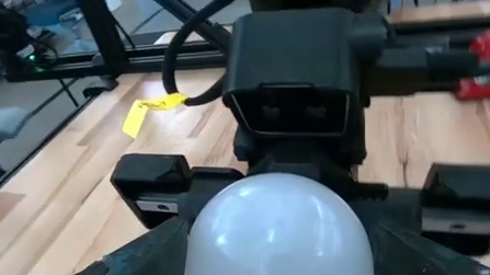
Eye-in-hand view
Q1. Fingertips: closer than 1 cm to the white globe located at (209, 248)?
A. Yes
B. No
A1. B

